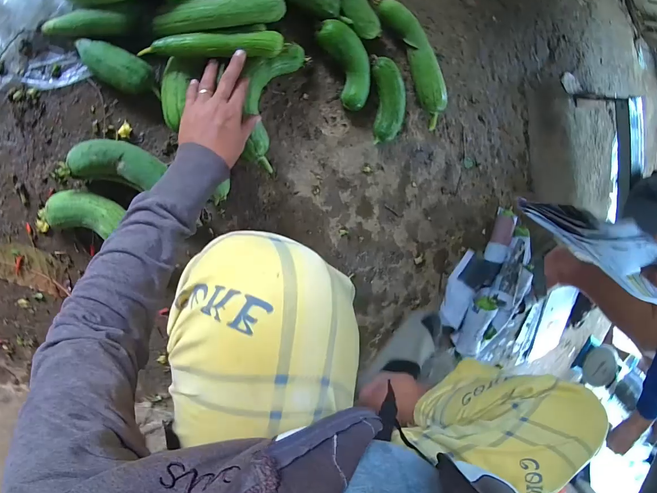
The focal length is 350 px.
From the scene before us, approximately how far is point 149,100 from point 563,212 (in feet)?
1.867

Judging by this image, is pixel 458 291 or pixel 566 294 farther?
pixel 566 294

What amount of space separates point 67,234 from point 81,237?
0.026 meters

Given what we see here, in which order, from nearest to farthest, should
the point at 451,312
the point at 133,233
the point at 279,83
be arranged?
the point at 133,233
the point at 279,83
the point at 451,312

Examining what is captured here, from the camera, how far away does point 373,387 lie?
25.17 inches

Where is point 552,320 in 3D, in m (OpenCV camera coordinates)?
(0.785, 0.234, 1.013)

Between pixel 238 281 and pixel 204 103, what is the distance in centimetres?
26.6

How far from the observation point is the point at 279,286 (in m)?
0.205

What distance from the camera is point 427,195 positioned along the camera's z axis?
646 mm

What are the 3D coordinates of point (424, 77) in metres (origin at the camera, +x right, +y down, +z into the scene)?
(0.164, -0.287, 0.526)

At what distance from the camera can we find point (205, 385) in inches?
8.40

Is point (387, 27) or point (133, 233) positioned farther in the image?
point (387, 27)

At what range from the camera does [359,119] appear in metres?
0.557

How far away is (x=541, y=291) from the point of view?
2.686 ft

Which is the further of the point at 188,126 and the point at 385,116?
the point at 385,116

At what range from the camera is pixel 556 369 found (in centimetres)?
124.1

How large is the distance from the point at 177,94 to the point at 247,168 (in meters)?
0.161

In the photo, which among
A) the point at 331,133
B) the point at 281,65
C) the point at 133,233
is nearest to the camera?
the point at 133,233

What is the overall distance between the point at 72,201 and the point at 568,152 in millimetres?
1131

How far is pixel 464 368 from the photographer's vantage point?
557mm

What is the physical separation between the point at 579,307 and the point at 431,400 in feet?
3.129

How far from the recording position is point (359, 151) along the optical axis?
1.872 feet

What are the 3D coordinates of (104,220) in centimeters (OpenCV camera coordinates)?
(-30.7, -4.3, 41.0)
